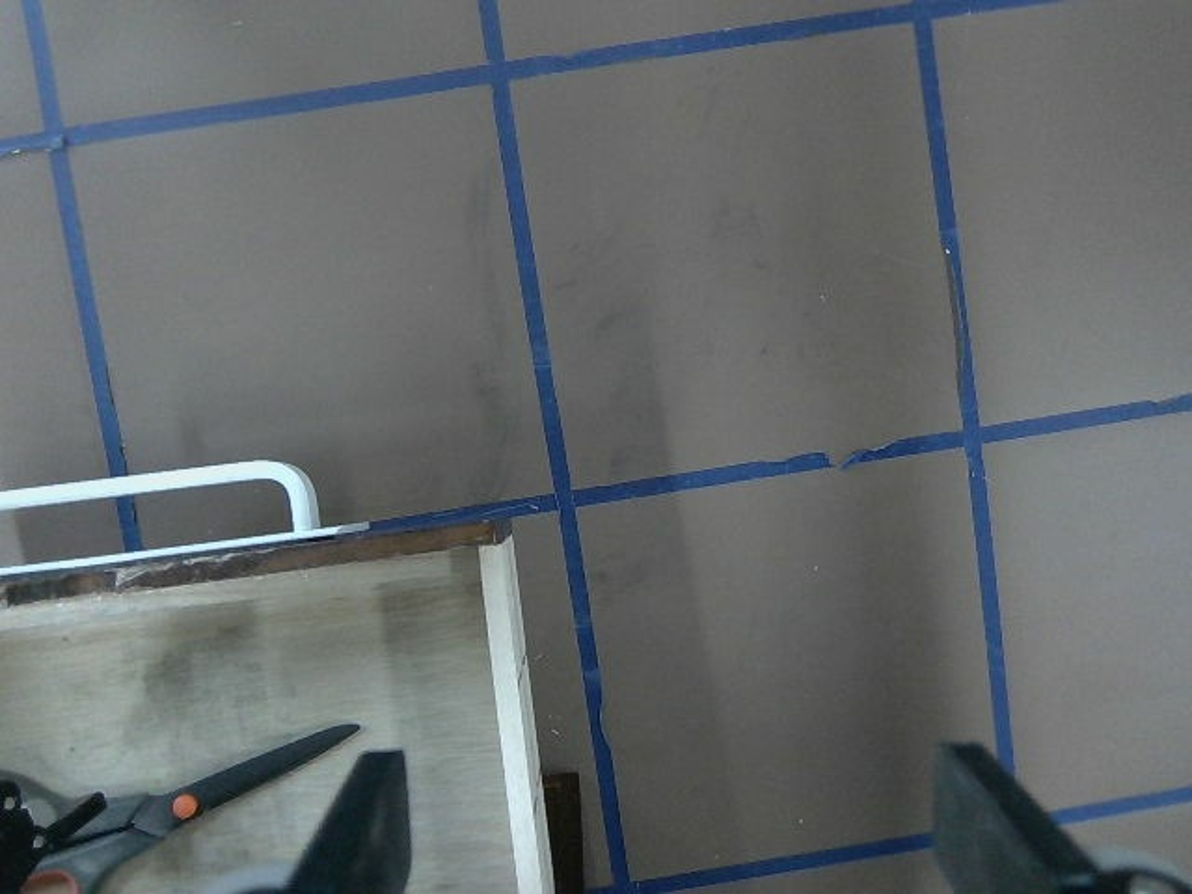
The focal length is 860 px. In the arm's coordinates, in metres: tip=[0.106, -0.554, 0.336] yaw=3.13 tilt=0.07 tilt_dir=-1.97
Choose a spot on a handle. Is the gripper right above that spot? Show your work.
Handle: at (257, 470)
Going straight down, the gripper lands at: (608, 528)
Offset right in the image ≈ -0.145 m
Offset up in the image ≈ 0.045 m
Image right, in the arm's axes = (cos(yaw), sin(yaw)) = (cos(3.13), sin(3.13)) = (-1.000, 0.012)
Image up, in the arm's axes = (-sin(yaw), cos(yaw)) = (-0.012, -1.000)
Move = offset right * image right + offset up * image up = -0.145 * (-1.000, 0.012) + 0.045 * (-0.012, -1.000) = (0.144, -0.047) m
Goal = tip + move = (0.106, -0.554) + (0.144, -0.047) = (0.250, -0.601) m
Distance to move = sqrt(0.144^2 + (-0.047)^2) = 0.151 m
Lined up (within 0.02 m)? 0.151 >= 0.02, so no
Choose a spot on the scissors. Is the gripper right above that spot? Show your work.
Scissors: at (131, 824)
Going straight down, the gripper lands at: (608, 528)
Offset right in the image ≈ -0.207 m
Offset up in the image ≈ -0.104 m
Image right, in the arm's axes = (cos(yaw), sin(yaw)) = (cos(3.13), sin(3.13)) = (-1.000, 0.012)
Image up, in the arm's axes = (-sin(yaw), cos(yaw)) = (-0.012, -1.000)
Move = offset right * image right + offset up * image up = -0.207 * (-1.000, 0.012) + (-0.104) * (-0.012, -1.000) = (0.208, 0.102) m
Goal = tip + move = (0.106, -0.554) + (0.208, 0.102) = (0.314, -0.452) m
Distance to move = sqrt(0.208^2 + 0.102^2) = 0.232 m
Lined up (within 0.02 m)? 0.232 >= 0.02, so no
